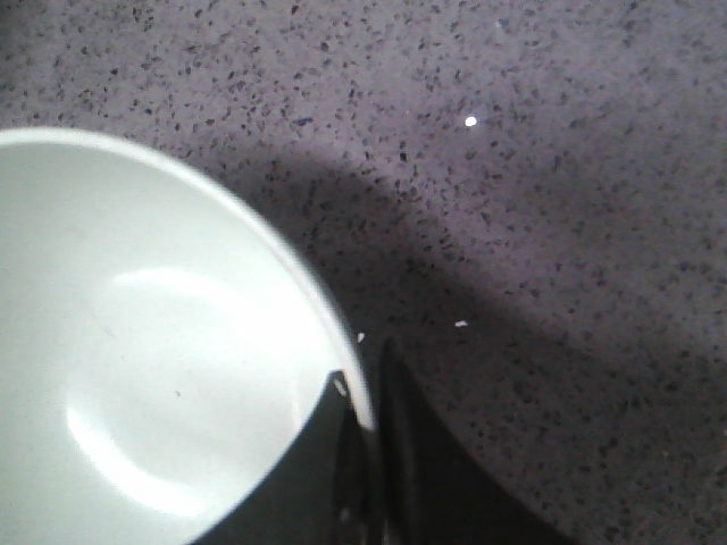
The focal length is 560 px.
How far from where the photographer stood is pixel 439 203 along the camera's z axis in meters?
0.171

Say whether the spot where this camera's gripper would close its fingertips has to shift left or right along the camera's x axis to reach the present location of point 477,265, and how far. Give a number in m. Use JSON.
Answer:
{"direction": "right", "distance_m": 0.032}

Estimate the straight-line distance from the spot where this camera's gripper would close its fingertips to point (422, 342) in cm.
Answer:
5.6

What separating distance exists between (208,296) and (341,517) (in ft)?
0.301

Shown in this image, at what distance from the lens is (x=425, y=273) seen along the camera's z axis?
0.559 feet

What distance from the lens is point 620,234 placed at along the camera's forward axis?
0.162 metres

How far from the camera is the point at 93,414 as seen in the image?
15.4 cm

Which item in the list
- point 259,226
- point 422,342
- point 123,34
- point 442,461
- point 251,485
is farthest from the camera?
point 123,34

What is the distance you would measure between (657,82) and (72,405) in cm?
18.8

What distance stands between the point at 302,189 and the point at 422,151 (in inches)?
1.54

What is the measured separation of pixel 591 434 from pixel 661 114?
9.4 cm

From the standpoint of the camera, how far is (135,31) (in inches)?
7.46

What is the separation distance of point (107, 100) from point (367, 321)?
0.377 ft

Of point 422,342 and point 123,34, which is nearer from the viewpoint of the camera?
point 422,342

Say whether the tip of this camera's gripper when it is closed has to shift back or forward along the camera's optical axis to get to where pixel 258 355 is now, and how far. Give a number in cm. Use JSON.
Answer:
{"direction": "forward", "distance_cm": 3.2}

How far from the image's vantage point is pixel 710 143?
0.525 feet

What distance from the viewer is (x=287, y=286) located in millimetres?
136

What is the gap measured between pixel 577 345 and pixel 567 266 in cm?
2.3

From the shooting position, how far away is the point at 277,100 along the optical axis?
7.11 inches

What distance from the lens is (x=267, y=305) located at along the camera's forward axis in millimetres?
143

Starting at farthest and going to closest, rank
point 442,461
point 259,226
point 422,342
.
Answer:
point 422,342 → point 259,226 → point 442,461

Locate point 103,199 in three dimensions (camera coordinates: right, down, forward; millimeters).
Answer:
(-59, -14, 129)

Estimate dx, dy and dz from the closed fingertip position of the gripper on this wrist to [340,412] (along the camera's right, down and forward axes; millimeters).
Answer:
(-6, -6, -23)

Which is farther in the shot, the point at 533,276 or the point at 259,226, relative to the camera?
the point at 533,276

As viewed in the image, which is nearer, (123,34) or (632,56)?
(632,56)

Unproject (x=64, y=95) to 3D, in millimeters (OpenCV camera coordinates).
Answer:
(-101, -56, 192)

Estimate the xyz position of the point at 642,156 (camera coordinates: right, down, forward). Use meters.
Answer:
(0.081, -0.030, 0.163)
